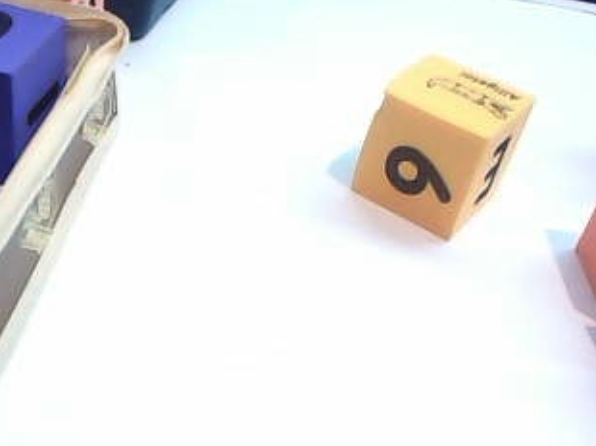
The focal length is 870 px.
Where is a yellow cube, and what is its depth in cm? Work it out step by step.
Location: (448, 123)
Edges: (406, 218), (472, 71)
Size in pixels = √((472 − 406)² + (218 − 71)²) = 161 px
True size ≈ 6.7 cm
Depth = focal length × true size / size in pixels = 870 × 6.7 / 161 = 36.2 cm
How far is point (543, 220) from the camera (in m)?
0.381
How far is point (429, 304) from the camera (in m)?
0.324
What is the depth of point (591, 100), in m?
0.484
